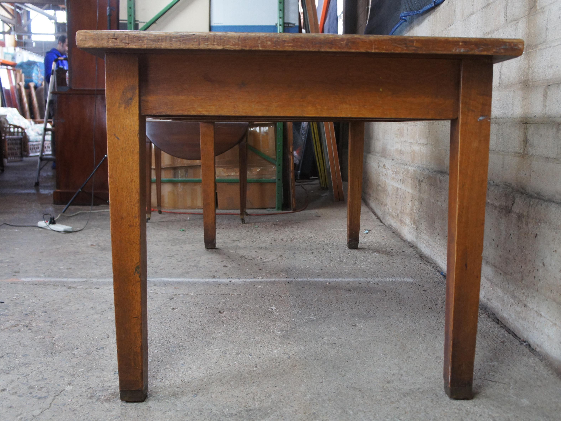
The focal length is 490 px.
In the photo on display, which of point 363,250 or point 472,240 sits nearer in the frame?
point 472,240

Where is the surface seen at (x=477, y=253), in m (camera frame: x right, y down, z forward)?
(0.43, 0.09, 1.04)

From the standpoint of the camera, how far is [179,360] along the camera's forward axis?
127 centimetres

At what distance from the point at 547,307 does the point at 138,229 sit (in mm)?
1035

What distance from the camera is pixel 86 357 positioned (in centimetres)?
128

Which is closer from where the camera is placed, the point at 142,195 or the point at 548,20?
the point at 142,195

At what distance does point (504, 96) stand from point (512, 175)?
265 mm

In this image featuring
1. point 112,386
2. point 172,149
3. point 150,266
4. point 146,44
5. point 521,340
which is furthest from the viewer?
point 172,149

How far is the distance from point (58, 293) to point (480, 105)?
5.05ft

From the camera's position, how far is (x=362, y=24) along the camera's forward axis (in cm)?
446

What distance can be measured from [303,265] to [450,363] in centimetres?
112

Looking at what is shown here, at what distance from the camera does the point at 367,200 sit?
3819mm

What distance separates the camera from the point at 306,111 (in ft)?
3.31

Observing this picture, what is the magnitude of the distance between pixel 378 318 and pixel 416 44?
0.91 m

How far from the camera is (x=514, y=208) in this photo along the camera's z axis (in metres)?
1.42

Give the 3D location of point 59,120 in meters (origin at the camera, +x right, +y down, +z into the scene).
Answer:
(-1.76, -0.72, 3.94)

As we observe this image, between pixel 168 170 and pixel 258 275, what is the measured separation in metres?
2.02

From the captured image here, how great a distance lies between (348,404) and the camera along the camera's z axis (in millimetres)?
1043

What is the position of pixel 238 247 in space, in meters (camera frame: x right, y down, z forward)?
(-0.21, 0.19, 2.51)

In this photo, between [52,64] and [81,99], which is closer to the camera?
[81,99]

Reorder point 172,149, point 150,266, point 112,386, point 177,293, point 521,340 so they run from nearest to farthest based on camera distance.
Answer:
point 112,386, point 521,340, point 177,293, point 150,266, point 172,149

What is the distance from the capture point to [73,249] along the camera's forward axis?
2.47 metres

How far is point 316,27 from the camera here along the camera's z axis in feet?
13.2
